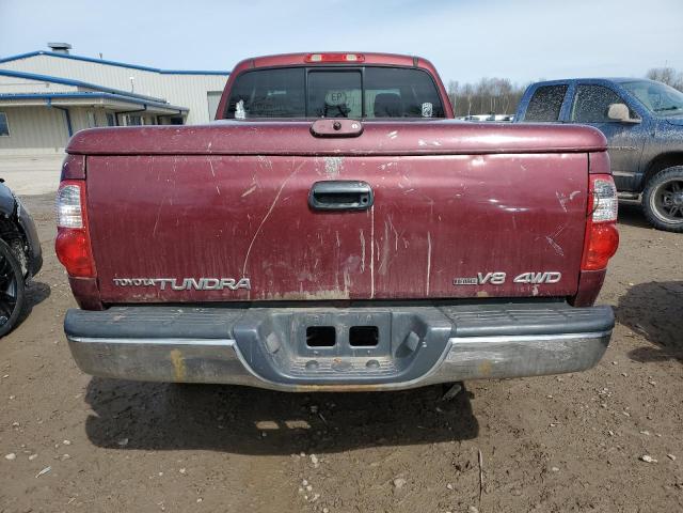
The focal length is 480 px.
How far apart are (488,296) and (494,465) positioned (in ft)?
3.15

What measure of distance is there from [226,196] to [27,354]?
2.82 metres

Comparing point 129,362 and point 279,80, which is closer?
point 129,362

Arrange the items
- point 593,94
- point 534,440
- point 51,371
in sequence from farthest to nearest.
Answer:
1. point 593,94
2. point 51,371
3. point 534,440

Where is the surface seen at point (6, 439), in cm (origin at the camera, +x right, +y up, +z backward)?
(-185, -101, -266)

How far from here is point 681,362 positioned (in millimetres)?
3396

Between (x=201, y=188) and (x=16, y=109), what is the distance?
32.1 metres

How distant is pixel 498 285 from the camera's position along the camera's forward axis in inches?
80.0

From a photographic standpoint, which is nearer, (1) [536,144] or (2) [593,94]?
(1) [536,144]

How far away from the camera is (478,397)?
3072 millimetres

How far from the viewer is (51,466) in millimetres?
2439

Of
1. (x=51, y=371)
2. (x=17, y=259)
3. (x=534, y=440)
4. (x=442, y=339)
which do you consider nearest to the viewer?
(x=442, y=339)

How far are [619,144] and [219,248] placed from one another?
720 centimetres

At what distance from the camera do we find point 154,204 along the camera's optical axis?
192 cm

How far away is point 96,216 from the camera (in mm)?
1922

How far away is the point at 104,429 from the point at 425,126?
241cm

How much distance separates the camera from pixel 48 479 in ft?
7.70

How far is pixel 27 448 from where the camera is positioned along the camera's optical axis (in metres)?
2.58

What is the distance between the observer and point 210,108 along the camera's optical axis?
38.0 metres

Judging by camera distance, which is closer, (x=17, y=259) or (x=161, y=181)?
(x=161, y=181)

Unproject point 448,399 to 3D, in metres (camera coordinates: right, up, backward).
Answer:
(0.68, -0.90, -3.04)

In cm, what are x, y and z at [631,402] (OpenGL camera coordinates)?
(177, -89, -294)

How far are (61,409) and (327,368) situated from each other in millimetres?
1998
